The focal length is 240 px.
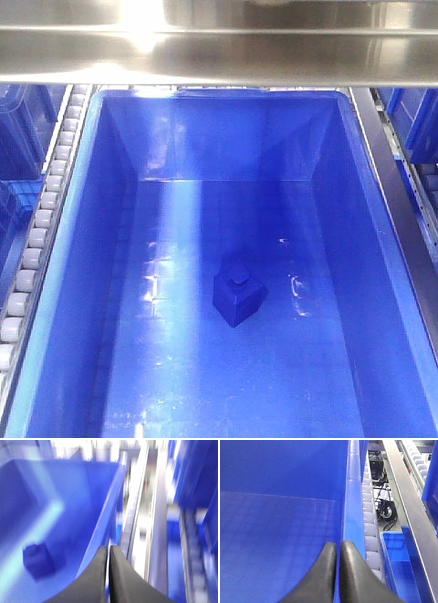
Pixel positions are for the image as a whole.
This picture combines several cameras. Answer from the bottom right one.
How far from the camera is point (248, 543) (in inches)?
15.03

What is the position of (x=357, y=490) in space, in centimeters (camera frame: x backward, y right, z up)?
(-22.5, 2.7, 2.9)

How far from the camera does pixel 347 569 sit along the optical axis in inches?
3.60

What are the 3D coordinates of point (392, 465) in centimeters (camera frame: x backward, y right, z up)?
(-57.5, 15.7, 13.7)

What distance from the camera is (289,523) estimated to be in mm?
425

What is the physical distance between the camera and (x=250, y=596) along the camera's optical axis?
0.303 m

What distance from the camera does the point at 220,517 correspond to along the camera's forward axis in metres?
0.428

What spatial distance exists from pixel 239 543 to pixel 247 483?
0.459 ft

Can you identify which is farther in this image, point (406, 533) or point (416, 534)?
point (406, 533)

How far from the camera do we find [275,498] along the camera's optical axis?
48.2 cm

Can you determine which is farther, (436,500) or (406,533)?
(436,500)

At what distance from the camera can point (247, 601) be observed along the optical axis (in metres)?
0.298

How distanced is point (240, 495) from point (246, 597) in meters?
0.249

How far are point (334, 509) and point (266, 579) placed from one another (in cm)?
18.9

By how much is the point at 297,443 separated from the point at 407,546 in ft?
0.829

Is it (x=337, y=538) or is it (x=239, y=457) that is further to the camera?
(x=239, y=457)

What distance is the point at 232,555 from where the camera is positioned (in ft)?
1.180
